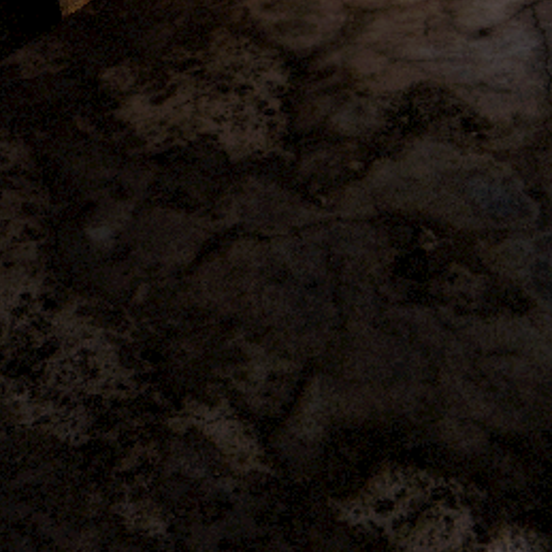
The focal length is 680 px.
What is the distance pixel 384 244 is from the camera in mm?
1949

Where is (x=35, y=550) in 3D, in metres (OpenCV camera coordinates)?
(-0.51, 0.59, 1.33)

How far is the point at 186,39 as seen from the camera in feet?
8.50

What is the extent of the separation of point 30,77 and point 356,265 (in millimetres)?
1402

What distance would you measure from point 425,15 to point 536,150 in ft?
2.39

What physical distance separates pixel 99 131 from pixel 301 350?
107 cm

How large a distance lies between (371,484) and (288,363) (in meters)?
0.35

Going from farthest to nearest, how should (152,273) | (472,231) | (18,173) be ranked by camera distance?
(18,173) → (472,231) → (152,273)

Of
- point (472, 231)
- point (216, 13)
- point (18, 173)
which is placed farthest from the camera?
point (216, 13)

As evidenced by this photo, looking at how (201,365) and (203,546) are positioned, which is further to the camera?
(201,365)

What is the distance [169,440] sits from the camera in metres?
1.53

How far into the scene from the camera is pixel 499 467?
1.53m

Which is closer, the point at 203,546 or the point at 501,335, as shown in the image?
the point at 203,546

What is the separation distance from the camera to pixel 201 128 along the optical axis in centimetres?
226

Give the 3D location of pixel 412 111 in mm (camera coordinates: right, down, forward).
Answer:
(375, -471, 2311)

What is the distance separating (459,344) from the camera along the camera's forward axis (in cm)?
174

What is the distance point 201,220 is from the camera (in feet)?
6.56

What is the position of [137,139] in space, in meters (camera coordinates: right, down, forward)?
(-0.46, -0.43, 2.23)

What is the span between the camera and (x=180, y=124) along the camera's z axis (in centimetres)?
228

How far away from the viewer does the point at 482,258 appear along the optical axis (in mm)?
1921

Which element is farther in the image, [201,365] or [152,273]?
[152,273]

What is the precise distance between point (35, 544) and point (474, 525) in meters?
0.91

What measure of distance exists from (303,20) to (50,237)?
4.15 ft
